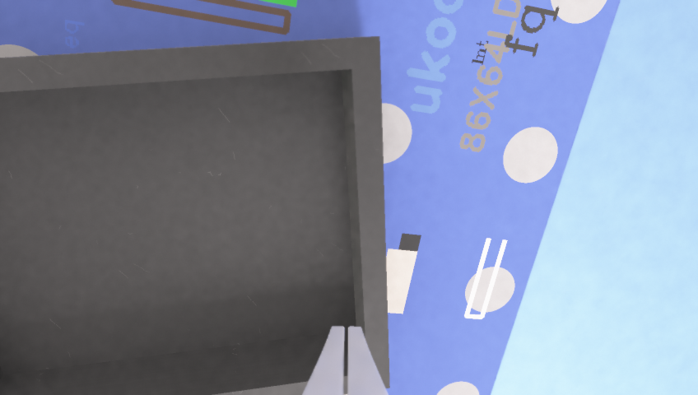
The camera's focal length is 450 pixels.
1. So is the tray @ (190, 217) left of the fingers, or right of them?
left
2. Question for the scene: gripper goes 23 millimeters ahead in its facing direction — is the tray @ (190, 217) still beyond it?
yes
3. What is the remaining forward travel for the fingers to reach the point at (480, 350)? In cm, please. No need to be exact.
6 centimeters
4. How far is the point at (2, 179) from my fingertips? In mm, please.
113 millimeters
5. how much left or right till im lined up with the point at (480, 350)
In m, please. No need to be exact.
right: 0.05 meters
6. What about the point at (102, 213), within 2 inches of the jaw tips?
no
